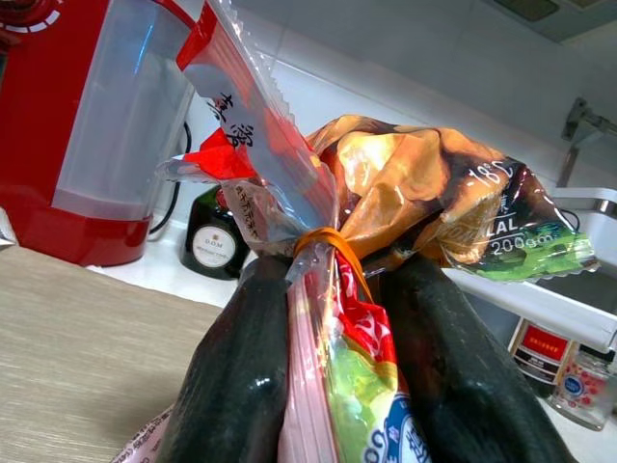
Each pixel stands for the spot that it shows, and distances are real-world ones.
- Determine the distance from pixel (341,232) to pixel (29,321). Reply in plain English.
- I get 10.3 in.
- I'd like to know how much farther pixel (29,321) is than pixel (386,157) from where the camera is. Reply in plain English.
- Pixel (29,321) sits 6.4 in further back.
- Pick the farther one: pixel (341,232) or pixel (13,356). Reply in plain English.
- The farther one is pixel (13,356).
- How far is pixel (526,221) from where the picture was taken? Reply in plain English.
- That's 3.4 in.
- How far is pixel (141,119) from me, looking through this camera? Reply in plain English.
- 15.2 in, roughly.
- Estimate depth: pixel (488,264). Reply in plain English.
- I'd say 3.5 in.
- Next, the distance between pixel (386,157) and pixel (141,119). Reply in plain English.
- The distance is about 14.4 in.
